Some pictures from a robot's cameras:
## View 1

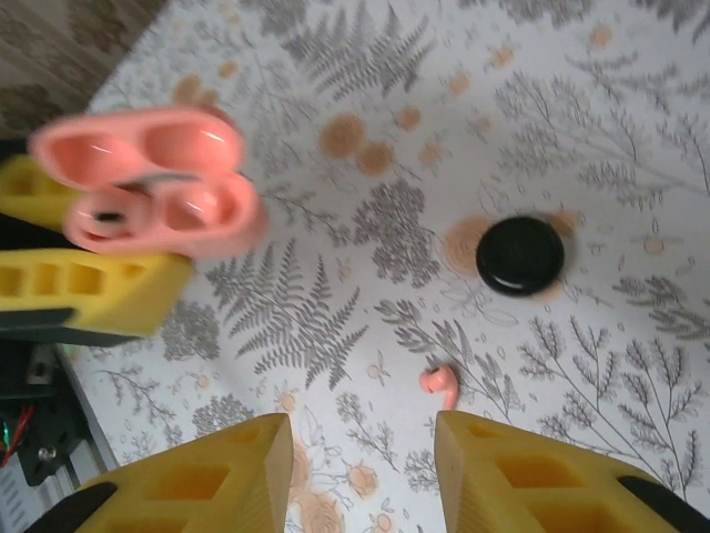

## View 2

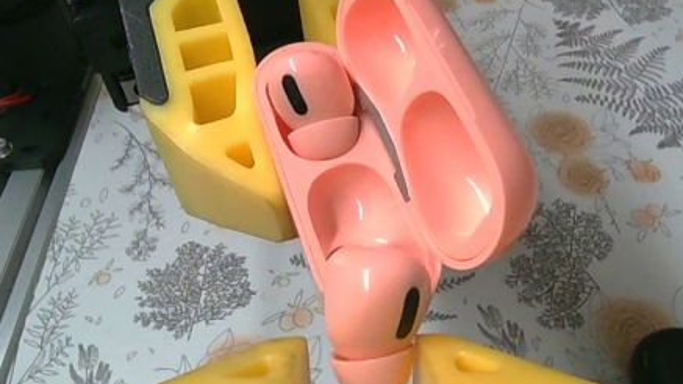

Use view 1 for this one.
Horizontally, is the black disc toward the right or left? right
